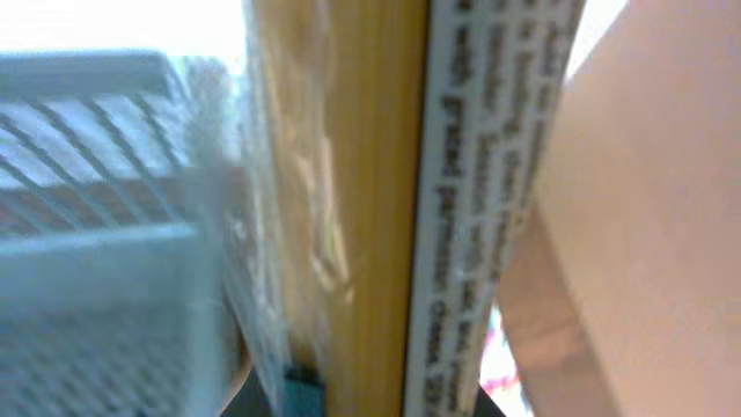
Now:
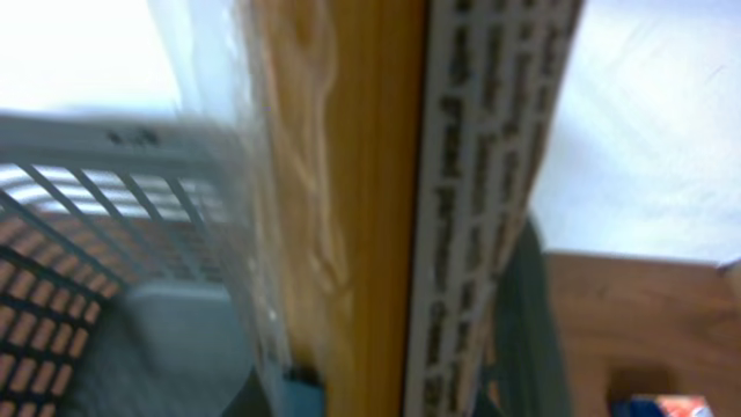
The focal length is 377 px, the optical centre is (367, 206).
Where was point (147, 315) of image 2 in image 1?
out of view
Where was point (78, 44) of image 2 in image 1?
out of view
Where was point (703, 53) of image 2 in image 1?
out of view
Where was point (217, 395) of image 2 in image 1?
[50, 339]
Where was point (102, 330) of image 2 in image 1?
out of view
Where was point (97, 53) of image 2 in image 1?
out of view
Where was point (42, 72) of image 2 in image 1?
out of view
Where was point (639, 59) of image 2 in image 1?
out of view
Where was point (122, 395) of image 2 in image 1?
out of view
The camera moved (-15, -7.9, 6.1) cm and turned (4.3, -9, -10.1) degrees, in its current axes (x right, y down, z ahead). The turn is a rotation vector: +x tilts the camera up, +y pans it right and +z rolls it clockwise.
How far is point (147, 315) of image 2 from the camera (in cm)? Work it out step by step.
Match in image 1: out of view, so can't triangulate
Depth by eye ≈ 43.2 cm
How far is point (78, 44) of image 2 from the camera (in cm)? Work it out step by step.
Match in image 1: out of view, so can't triangulate
Depth by eye ≈ 28.3 cm
